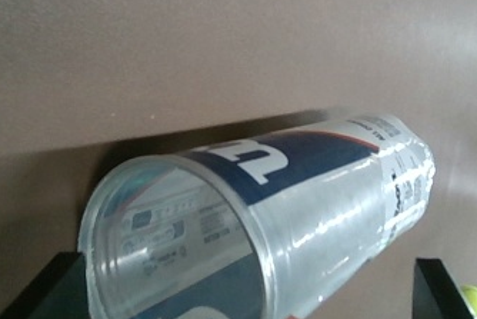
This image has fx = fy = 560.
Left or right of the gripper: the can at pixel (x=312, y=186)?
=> Right
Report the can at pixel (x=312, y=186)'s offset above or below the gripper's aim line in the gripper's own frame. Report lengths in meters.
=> Up: 0.018 metres
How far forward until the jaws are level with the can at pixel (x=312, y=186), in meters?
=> 0.047 metres
